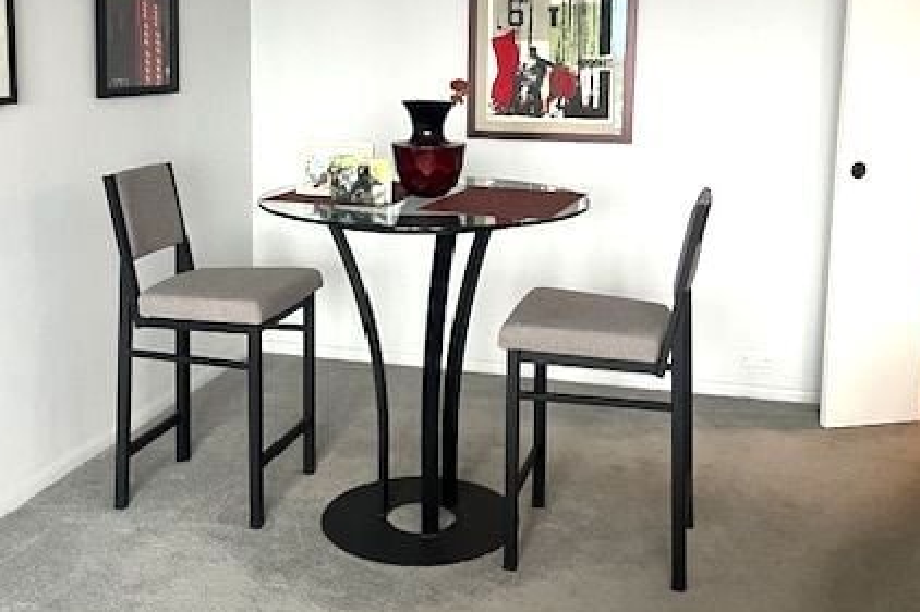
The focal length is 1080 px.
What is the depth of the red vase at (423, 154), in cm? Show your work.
Edges: (428, 99), (428, 198)
Actual size: about 26.9 cm
Apparent size = 198 - 99 = 99 px
Distance from the camera = focal length * actual size / apparent size = 1080 * 26.9 / 99 = 293.5 cm
